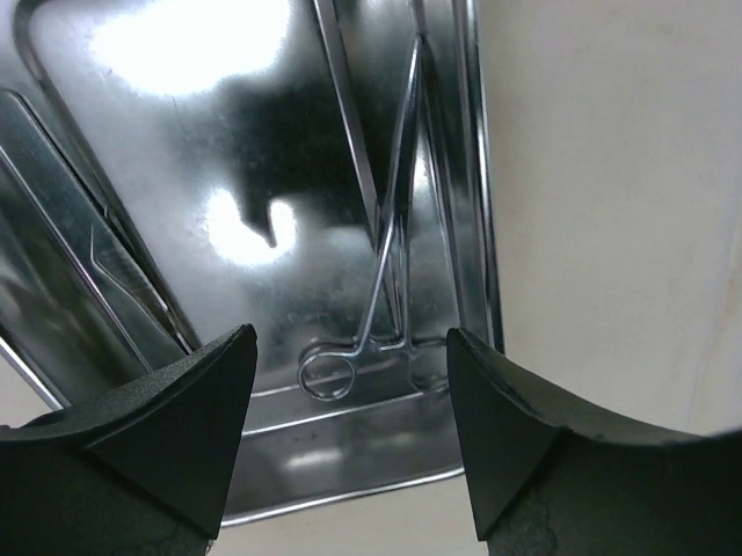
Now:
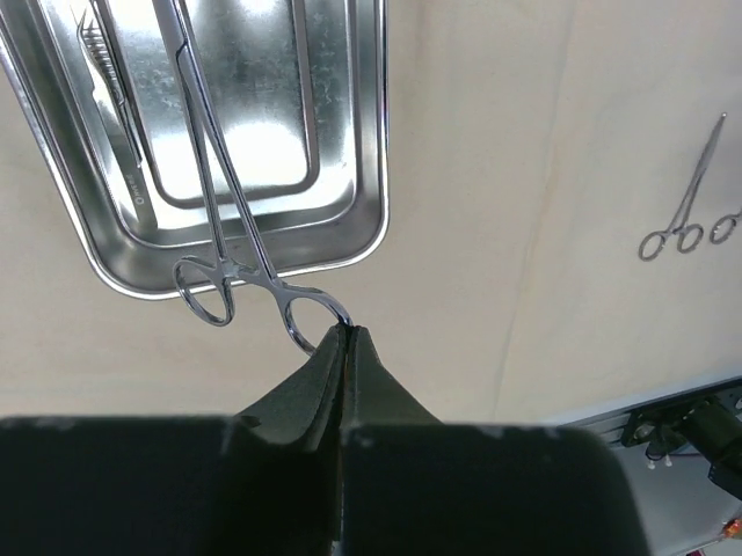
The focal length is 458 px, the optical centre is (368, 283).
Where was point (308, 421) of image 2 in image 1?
on the gripper
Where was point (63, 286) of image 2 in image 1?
hidden
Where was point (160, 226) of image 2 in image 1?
hidden
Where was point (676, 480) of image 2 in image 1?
out of view
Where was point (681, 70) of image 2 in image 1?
out of view
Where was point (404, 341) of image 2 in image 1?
hidden
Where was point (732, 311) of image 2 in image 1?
out of view
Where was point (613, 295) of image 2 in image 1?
out of view
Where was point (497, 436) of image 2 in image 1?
on the gripper
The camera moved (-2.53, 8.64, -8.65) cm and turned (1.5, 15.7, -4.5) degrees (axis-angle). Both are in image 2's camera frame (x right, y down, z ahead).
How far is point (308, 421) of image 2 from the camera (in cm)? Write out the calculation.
Same point in image 1: it moves with the camera, so can't triangulate
Estimated depth ≈ 7.3 cm
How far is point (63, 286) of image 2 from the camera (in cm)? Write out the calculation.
Same point in image 1: hidden, so can't triangulate
Estimated depth ≈ 27.3 cm
